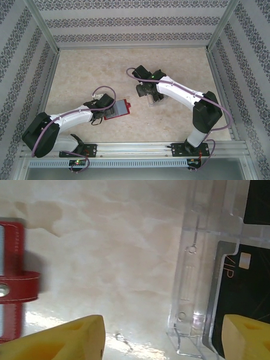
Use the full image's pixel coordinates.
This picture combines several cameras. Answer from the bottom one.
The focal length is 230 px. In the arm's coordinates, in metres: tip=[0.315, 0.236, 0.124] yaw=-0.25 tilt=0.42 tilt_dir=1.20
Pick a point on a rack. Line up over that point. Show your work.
Rack: at (201, 212)
Where the gripper would land: (155, 273)
Gap right in the image ≈ 0.040 m
Gap up in the image ≈ 0.055 m
Image right, in the arm's axes = (cos(yaw), sin(yaw)) = (cos(-0.25), sin(-0.25)) = (0.969, -0.247)
Image up, in the arm's axes = (-sin(yaw), cos(yaw)) = (0.247, 0.969)
Move = gap right · image right + gap up · image up = 0.040 · (0.969, -0.247) + 0.055 · (0.247, 0.969) = (0.052, 0.043) m
New position = tip + move = (0.315, 0.236) + (0.052, 0.043) = (0.367, 0.279) m
Length of the move = √(0.052² + 0.043²) = 0.067 m
Already lined up (within 0.02 m)? 0.067 ≥ 0.02, so no
